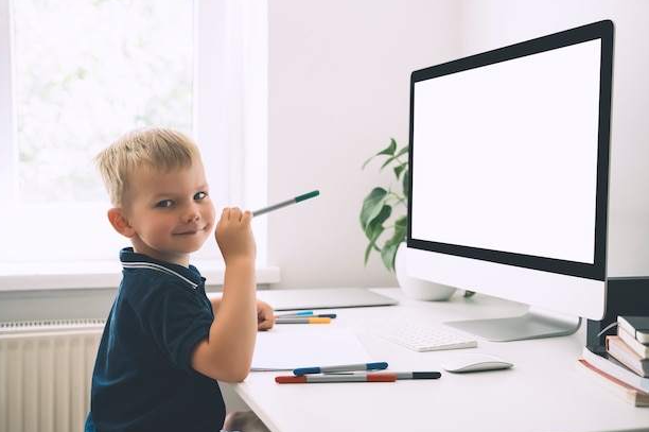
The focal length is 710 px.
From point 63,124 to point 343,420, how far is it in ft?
5.15

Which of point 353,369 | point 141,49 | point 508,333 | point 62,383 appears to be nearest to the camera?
point 353,369

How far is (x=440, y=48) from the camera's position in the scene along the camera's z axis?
7.02ft

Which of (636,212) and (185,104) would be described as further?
(185,104)

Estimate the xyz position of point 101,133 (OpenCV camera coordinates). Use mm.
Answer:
(-666, -247, 2121)

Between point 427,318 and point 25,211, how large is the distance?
123 cm

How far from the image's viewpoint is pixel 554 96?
3.83ft

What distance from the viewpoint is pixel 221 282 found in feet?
6.38

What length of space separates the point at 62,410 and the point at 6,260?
19.2 inches

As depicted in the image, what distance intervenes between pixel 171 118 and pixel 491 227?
121 centimetres

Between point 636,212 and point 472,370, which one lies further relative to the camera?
point 636,212

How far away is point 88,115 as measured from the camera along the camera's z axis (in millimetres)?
2112

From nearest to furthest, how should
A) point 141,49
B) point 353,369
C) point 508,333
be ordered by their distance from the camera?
point 353,369 → point 508,333 → point 141,49

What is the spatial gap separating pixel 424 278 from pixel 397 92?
2.49 ft

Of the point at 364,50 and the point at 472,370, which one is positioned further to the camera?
the point at 364,50

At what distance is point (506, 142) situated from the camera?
1.27 metres

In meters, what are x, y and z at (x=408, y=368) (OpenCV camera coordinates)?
(0.13, 0.23, 1.08)

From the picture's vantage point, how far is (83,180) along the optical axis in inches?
83.3

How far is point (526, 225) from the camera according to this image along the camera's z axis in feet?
4.00

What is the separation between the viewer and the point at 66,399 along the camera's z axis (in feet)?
5.88

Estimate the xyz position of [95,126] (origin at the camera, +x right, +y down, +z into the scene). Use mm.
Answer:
(-680, -265, 2116)

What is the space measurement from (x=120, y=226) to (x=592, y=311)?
2.40 ft

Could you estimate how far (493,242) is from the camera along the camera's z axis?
1307 mm
